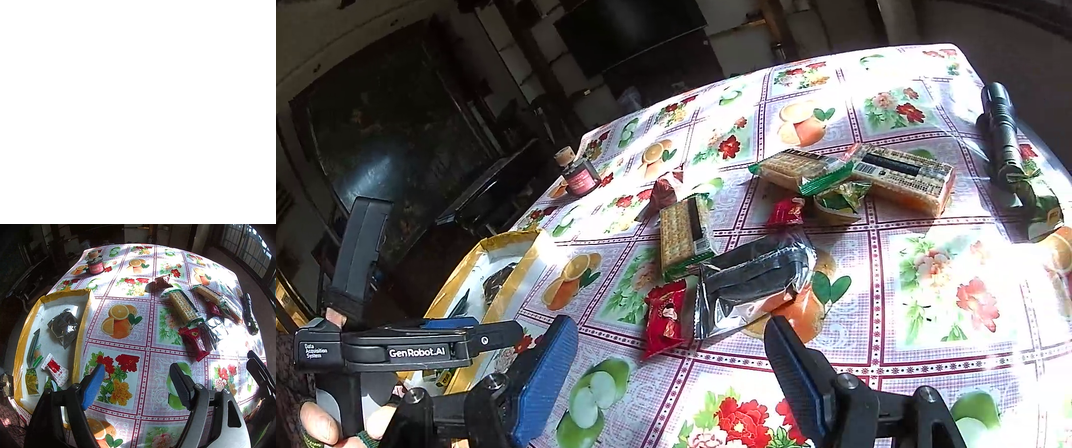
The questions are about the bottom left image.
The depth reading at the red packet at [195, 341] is 18.2 cm.
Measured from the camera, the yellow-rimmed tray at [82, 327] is 17.5 cm away.
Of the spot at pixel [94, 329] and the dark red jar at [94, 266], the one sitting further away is the dark red jar at [94, 266].
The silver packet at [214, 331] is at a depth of 18.4 cm.
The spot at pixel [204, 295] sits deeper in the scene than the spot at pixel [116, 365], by 7.5 cm.
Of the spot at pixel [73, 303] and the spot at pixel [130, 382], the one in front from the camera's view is the spot at pixel [130, 382].
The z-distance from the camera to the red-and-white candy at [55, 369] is 14.5 cm.
